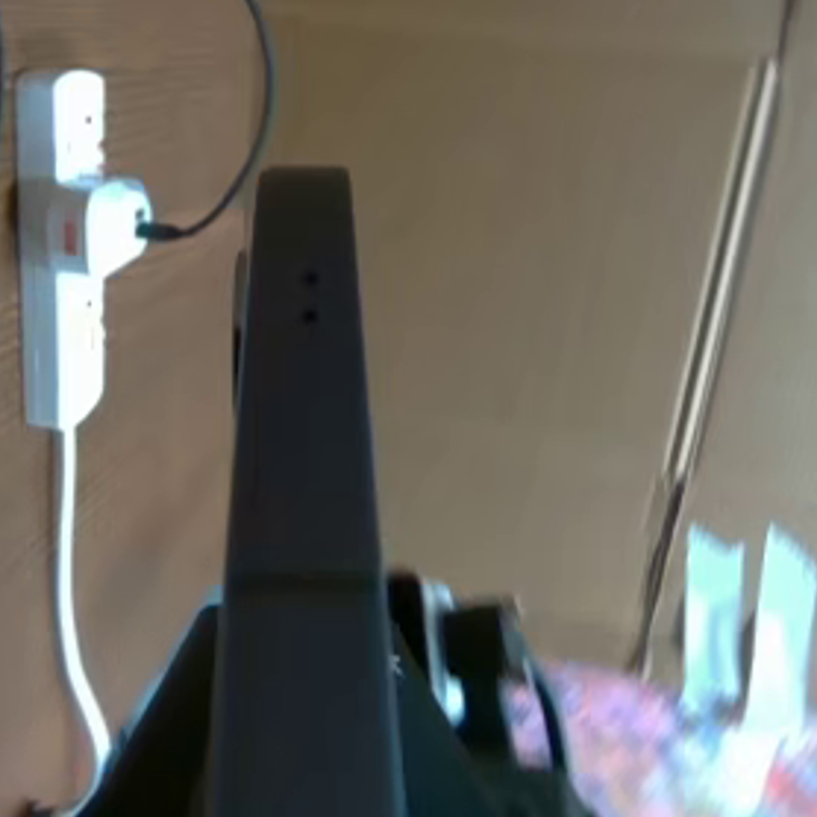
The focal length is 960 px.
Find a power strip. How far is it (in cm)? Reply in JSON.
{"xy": [83, 210], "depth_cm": 49.6}
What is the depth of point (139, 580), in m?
0.78
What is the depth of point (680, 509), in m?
0.88
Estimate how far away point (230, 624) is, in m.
0.07
